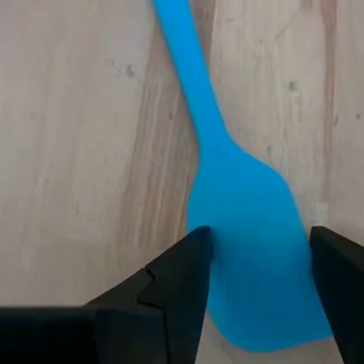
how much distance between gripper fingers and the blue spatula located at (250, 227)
0.7 centimetres
